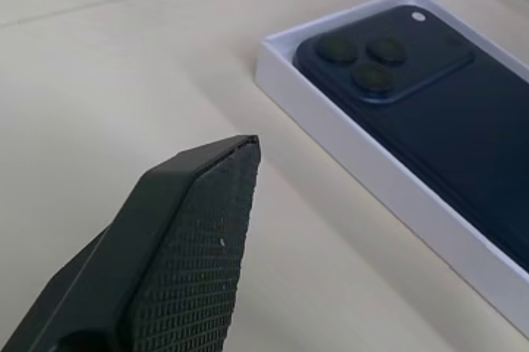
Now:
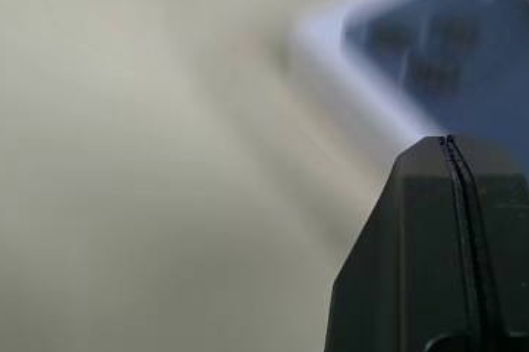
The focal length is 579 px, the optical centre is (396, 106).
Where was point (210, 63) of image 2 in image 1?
[163, 70]
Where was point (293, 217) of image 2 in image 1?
hidden
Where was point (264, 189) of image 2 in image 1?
hidden
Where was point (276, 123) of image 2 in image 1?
[227, 122]
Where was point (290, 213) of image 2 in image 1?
hidden
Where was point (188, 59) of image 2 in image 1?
[142, 67]
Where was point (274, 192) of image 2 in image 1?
hidden
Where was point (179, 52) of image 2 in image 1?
[133, 61]
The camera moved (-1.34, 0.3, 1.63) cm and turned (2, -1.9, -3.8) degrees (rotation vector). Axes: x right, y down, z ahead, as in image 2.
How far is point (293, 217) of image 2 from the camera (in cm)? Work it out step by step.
In image 1: hidden, so can't triangulate
Depth ≈ 14.8 cm
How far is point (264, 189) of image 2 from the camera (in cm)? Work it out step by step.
In image 1: hidden, so can't triangulate
Depth ≈ 15.2 cm
